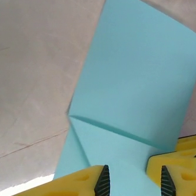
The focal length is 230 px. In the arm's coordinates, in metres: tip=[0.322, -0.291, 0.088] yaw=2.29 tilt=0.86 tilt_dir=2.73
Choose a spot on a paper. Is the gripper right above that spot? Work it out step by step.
Paper: pixel (136, 77)
Where the gripper would land: (52, 138)
Offset right in the picture ≈ 0.069 m
Offset up in the picture ≈ 0.034 m
Picture right, in the arm's axes = (cos(yaw), sin(yaw)) = (cos(2.29), sin(2.29)) = (-0.659, 0.752)
Picture up, in the arm's axes = (-sin(yaw), cos(yaw)) = (-0.752, -0.659)
Move = offset right × picture right + offset up × picture up = 0.069 × (-0.659, 0.752) + 0.034 × (-0.752, -0.659) = (-0.071, 0.029) m
Target = tip + move = (0.322, -0.291) + (-0.071, 0.029) = (0.251, -0.262) m
Distance to move = √((-0.071)² + 0.029²) = 0.077 m
Lined up (within 0.02 m)? 0.077 ≥ 0.02, so no
